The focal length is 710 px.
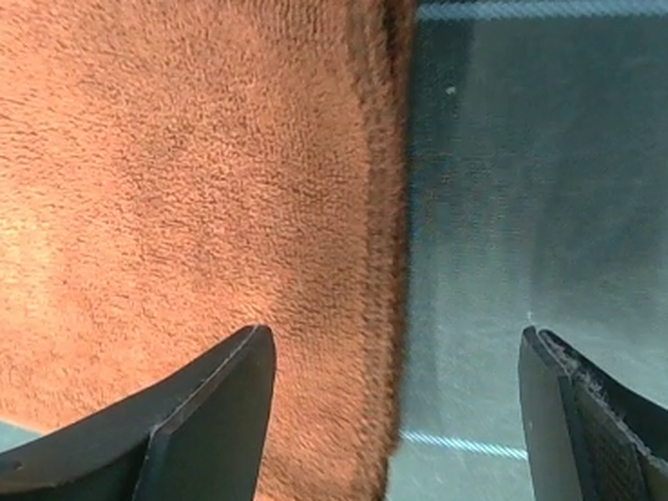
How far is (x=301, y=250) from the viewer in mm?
161

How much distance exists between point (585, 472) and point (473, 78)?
0.251 ft

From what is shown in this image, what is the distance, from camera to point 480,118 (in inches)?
5.49

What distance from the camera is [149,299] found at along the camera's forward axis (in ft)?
0.615

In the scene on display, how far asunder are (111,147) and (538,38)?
9.9cm

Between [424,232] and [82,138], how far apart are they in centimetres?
8.3

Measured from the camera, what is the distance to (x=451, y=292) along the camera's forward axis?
0.529ft

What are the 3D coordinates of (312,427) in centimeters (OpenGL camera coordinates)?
(-0.5, -4.5, -18.0)

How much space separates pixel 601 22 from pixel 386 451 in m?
0.112

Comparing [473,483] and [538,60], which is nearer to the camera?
[538,60]

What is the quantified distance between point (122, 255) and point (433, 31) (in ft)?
0.318

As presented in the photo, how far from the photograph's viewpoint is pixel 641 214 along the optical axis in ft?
0.441

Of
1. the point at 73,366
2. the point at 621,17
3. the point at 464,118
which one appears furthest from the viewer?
the point at 73,366

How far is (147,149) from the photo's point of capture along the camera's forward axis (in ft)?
0.542

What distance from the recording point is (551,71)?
129 millimetres

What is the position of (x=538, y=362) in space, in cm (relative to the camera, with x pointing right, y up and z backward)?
(3.9, -2.2, -13.3)

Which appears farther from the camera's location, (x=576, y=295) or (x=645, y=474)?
(x=576, y=295)

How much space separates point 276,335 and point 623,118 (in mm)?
94

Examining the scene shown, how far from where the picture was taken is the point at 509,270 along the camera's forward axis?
15.3 centimetres

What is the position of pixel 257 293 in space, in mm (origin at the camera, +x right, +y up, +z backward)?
(-18, -10, -172)

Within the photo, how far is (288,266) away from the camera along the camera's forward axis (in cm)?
16.5

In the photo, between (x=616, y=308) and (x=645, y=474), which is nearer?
(x=645, y=474)

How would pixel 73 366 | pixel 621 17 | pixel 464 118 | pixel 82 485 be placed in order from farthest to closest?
pixel 73 366, pixel 464 118, pixel 621 17, pixel 82 485
